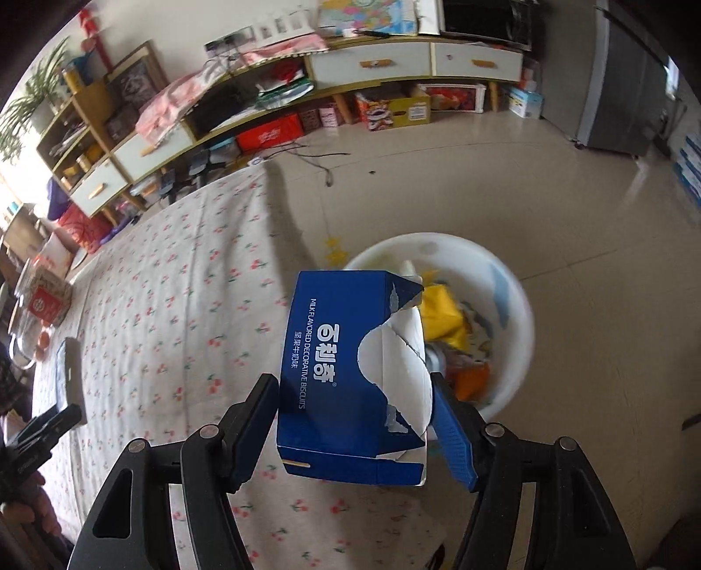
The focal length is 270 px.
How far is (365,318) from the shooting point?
0.400 feet

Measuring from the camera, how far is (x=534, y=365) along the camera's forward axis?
457 millimetres

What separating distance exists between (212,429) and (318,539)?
0.487 feet

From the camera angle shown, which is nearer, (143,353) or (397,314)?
(397,314)

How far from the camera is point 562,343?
0.461 m

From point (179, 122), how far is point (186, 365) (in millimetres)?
1073

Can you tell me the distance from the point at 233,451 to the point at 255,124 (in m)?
1.248

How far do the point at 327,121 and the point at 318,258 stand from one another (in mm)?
780

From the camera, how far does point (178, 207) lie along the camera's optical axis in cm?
35.0

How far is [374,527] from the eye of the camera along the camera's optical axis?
0.714 ft

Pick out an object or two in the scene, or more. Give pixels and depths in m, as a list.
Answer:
- torn blue biscuit box (333, 351): 0.117 m
- white basin (515, 351): 0.202 m

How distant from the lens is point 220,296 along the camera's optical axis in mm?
252

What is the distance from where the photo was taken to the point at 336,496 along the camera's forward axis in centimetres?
16.1

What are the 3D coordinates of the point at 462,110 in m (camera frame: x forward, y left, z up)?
(0.957, -0.530, 0.949)

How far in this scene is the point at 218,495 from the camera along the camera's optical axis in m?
0.049

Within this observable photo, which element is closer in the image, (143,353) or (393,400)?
(393,400)

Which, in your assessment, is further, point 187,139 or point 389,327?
point 187,139

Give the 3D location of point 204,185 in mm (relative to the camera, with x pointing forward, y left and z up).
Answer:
(916, 614, 513)
